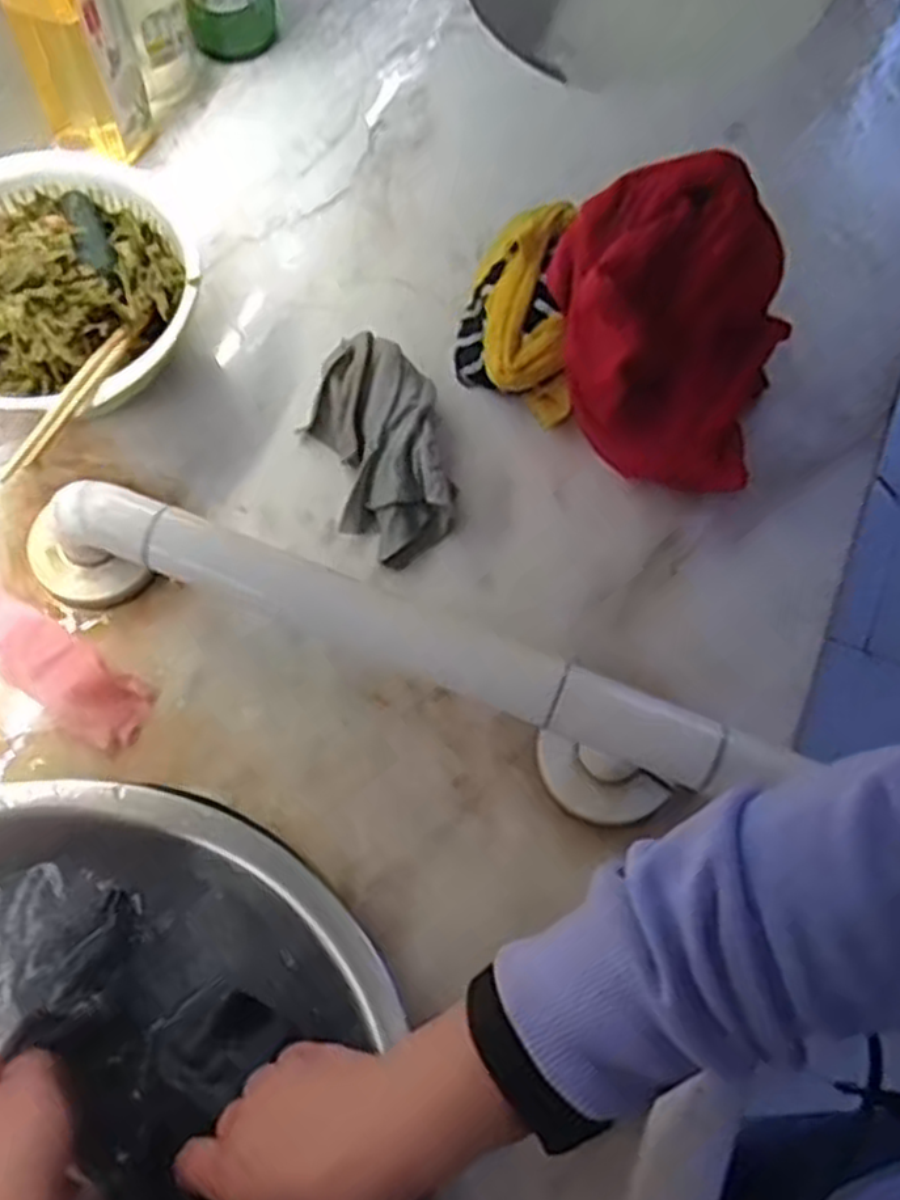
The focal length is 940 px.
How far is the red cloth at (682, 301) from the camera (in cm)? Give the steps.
Opposite edges: (687, 154), (685, 494)
Physical size ≈ 19.4 cm
Size in pixels = sqrt((687 - 685)^2 + (494 - 154)^2) = 340 px
Distance = focal length * physical size / size in pixels = 940 * 19.4 / 340 = 53.6 cm
